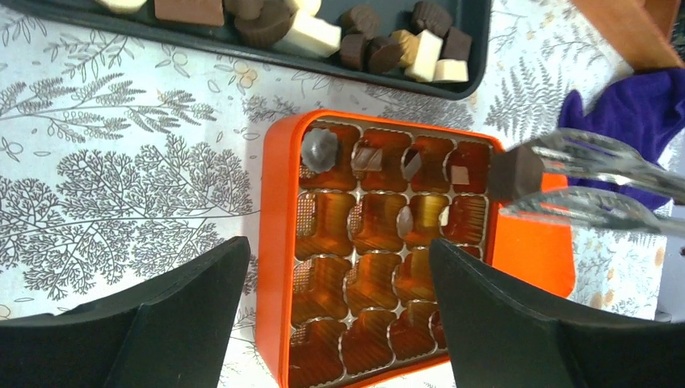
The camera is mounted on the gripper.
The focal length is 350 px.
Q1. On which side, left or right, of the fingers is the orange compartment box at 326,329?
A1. left

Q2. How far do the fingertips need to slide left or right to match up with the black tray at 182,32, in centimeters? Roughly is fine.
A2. left by 9 cm

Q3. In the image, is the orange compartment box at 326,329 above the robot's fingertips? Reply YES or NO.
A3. NO

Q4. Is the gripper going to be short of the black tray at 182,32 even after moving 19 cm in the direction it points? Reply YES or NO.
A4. NO

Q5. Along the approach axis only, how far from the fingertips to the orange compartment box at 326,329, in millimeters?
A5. 6 mm

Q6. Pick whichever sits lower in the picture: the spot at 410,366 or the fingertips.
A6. the spot at 410,366

